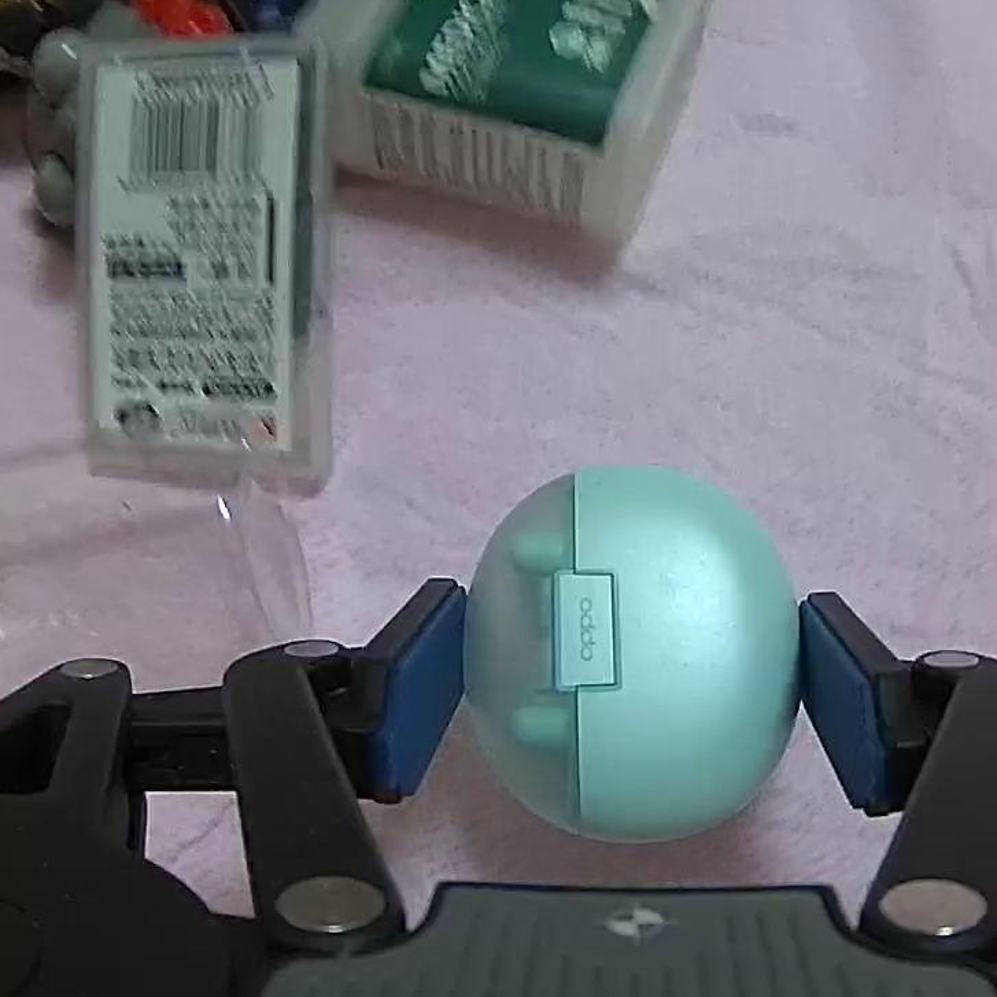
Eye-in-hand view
width (the round teal earbud case) = 0.047m.
camera-nearest of the green medical tub and the round teal earbud case = The round teal earbud case.
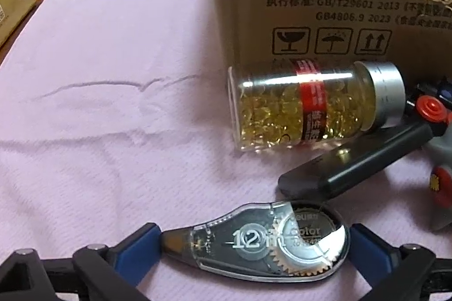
camera-nearest of the correction tape and the cardboard box = The correction tape.
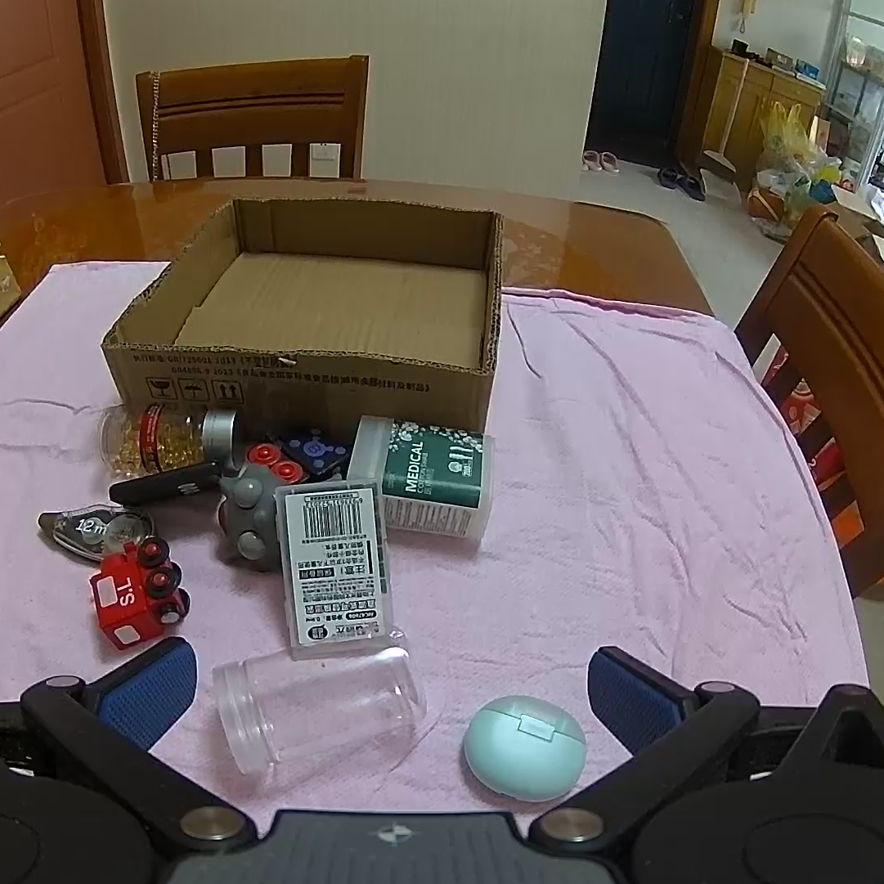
camera-nearest of the pink cloth and the red train = The red train.
